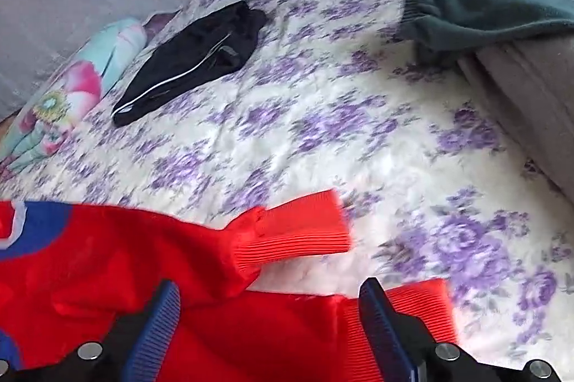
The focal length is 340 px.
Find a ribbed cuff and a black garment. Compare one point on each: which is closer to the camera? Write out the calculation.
Ribbed cuff: pixel (278, 238), depth ≈ 17.6 cm
Black garment: pixel (217, 42), depth ≈ 45.4 cm
Comparison: 17.6 < 45.4
Closer to the camera: ribbed cuff
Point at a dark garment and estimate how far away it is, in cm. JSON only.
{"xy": [463, 3], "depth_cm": 19.0}
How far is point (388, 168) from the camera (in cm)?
20.5
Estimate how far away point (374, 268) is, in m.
0.165
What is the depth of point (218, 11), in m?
0.506
